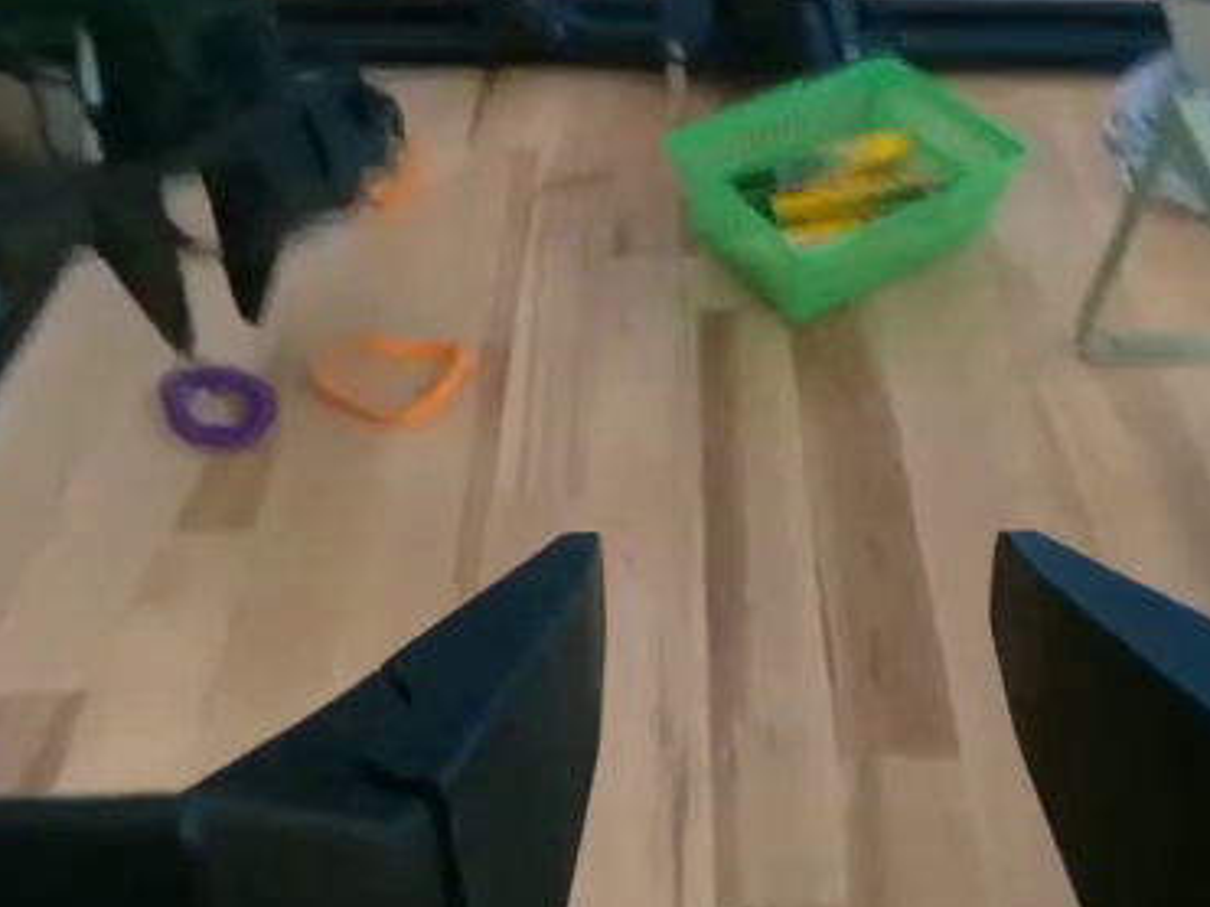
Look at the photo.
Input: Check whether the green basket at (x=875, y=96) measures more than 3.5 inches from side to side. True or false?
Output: true
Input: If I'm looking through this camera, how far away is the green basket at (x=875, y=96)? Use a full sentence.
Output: The depth of the green basket at (x=875, y=96) is 590 millimetres.
